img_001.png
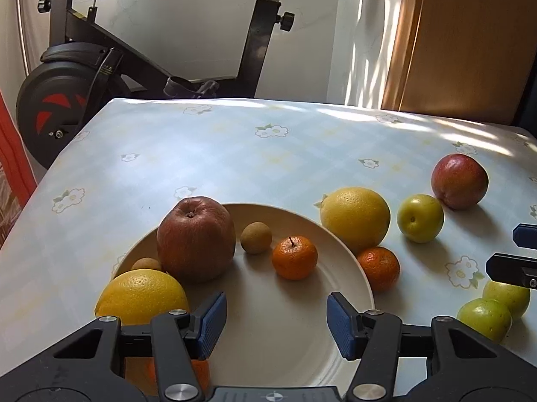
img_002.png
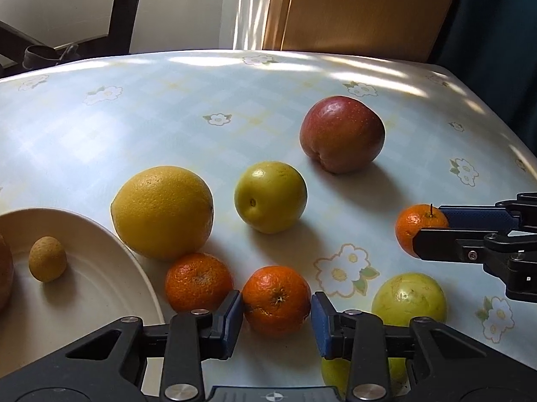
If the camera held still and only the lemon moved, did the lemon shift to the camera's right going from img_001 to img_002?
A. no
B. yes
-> A. no
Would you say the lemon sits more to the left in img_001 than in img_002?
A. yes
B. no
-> B. no
